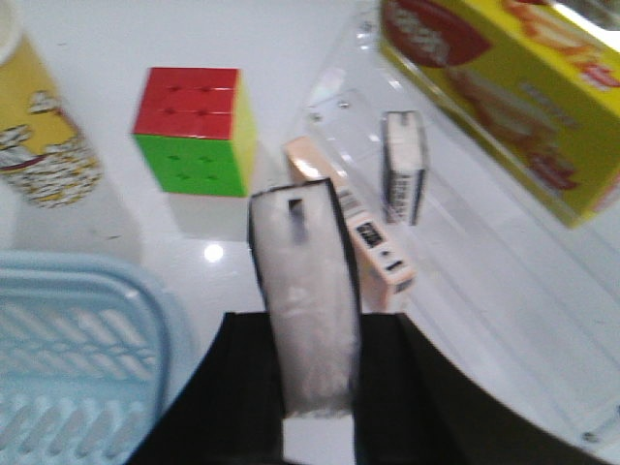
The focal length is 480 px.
Judging by eye, the spot at pixel [173, 440] is 7 cm from the camera.
Taking depth into account, the spot at pixel [574, 278] and the spot at pixel [579, 301] are 2 cm apart.
The spot at pixel [579, 301] sits 42 cm from the camera.
Looking through the camera, the spot at pixel [244, 305] is about 43 cm away.
Straight-line distance, the spot at pixel [244, 305] to the spot at pixel [451, 161]: 26 cm.
Of the spot at pixel [301, 289] and the spot at pixel [574, 278], the one with the larger depth is the spot at pixel [574, 278].
